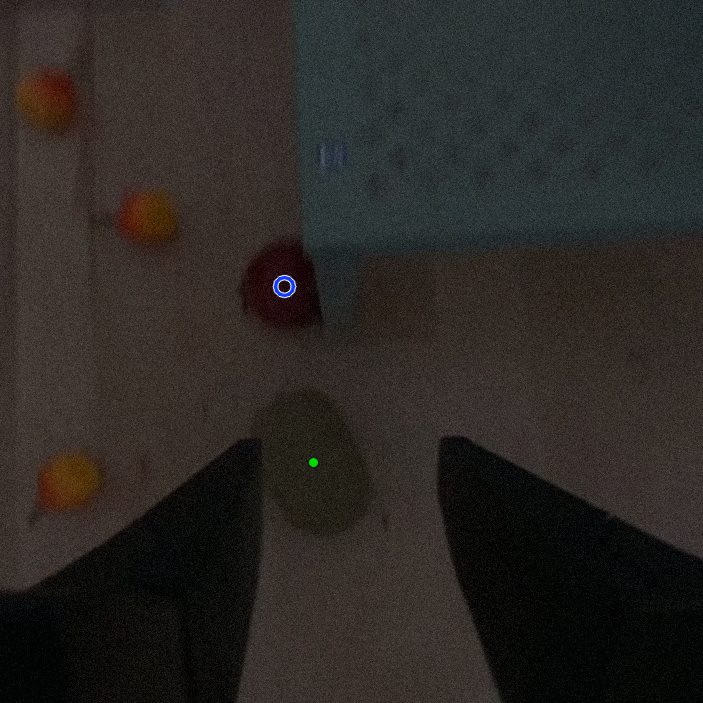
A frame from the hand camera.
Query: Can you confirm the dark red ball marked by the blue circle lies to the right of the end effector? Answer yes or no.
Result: No
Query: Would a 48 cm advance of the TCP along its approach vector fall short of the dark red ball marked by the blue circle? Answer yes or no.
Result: No
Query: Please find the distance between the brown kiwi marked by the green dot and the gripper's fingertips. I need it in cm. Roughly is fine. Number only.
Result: 19
